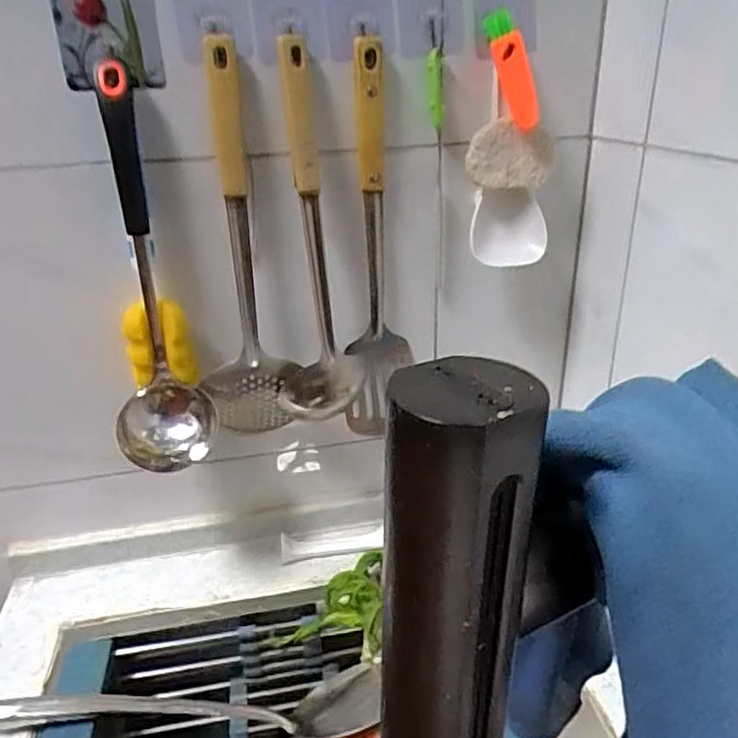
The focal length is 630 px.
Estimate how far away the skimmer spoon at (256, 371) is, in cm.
56.1
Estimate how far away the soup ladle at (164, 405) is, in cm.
51.8
